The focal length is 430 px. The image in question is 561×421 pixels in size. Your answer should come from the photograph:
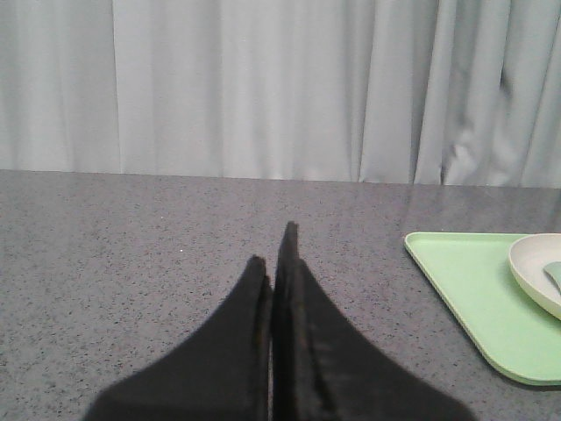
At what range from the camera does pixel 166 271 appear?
49.5 cm

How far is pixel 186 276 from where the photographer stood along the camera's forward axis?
488 millimetres

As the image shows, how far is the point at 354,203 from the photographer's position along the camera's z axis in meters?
0.726

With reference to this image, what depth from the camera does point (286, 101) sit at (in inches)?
30.01

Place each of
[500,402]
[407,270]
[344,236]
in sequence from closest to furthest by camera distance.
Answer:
[500,402] < [407,270] < [344,236]

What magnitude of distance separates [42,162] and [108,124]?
0.141m

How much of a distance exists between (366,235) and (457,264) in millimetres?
125

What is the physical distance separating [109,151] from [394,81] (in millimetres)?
520

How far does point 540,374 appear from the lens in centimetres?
37.2

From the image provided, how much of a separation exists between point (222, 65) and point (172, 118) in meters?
0.128

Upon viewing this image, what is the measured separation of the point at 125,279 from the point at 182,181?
319mm

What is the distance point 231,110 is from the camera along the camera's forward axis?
0.762m

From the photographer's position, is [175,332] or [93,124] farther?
[93,124]

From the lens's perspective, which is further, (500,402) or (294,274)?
(500,402)

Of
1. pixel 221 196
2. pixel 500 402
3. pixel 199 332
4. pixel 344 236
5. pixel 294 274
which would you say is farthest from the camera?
pixel 221 196

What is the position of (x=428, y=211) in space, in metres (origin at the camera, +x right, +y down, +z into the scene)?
(0.243, 0.034, 0.713)

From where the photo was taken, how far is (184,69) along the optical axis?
2.393ft

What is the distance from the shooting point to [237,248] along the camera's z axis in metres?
0.556

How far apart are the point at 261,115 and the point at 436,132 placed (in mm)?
326

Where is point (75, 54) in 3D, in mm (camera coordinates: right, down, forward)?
(-335, -222, 707)

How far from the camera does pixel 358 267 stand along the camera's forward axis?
52.6 cm

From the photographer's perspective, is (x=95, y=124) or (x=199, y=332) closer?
(x=199, y=332)

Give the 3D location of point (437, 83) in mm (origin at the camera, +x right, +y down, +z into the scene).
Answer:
(277, -189, 764)
